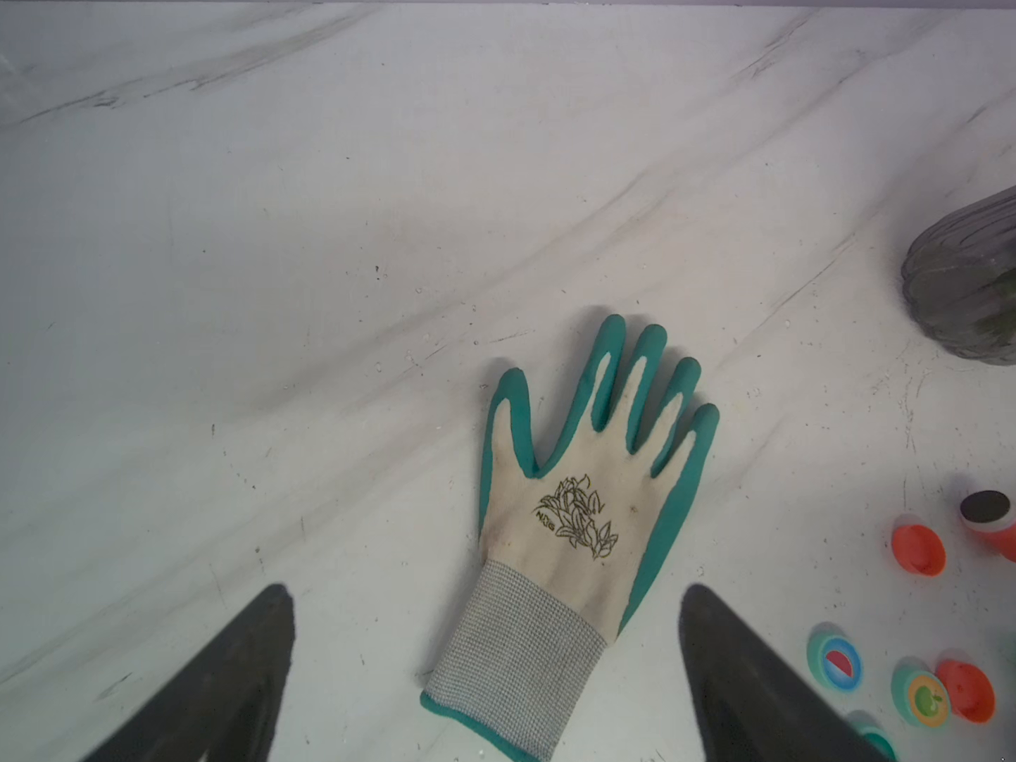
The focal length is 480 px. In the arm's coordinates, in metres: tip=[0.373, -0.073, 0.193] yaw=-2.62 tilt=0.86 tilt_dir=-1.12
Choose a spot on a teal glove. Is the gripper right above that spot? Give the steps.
Teal glove: at (588, 491)
Where the gripper would land: (468, 573)
Offset right in the picture ≈ 0.066 m
Offset up in the picture ≈ 0.039 m
Picture right, in the arm's axes = (cos(yaw), sin(yaw)) = (cos(-2.62), sin(-2.62)) = (-0.867, -0.498)
Picture up, in the arm's axes = (-sin(yaw), cos(yaw)) = (0.498, -0.867)
Move = offset right × picture right + offset up × picture up = 0.066 × (-0.867, -0.498) + 0.039 × (0.498, -0.867) = (-0.038, -0.067) m
Goal = tip + move = (0.373, -0.073) + (-0.038, -0.067) = (0.335, -0.140) m
Length of the move = √((-0.038)² + (-0.067)²) = 0.077 m
Lined up (within 0.02 m)? 0.077 ≥ 0.02, so no
